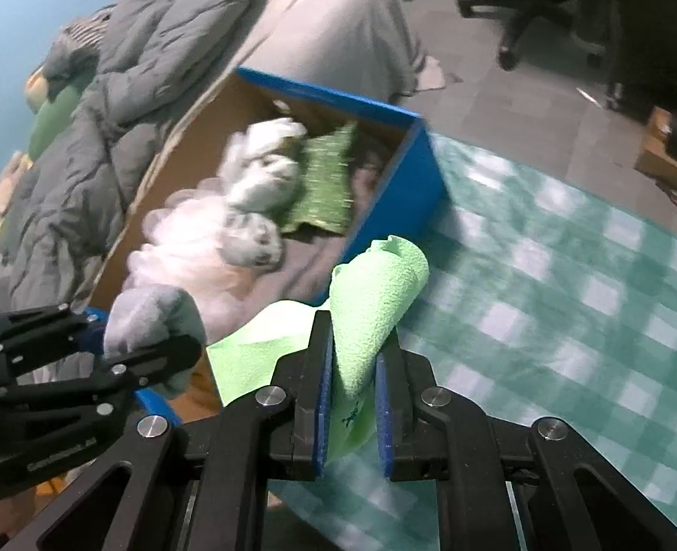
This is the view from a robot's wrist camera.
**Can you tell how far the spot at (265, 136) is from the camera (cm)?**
27.8 cm from the camera.

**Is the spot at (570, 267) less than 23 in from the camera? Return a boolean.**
true

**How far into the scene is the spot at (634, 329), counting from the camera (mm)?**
It's about 244 mm away.

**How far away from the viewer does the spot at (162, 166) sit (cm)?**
It's roughly 34.8 cm from the lens.

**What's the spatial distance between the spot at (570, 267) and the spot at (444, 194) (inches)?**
I get 5.3 in.

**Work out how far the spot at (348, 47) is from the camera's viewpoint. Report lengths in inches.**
Its depth is about 36.9 in.

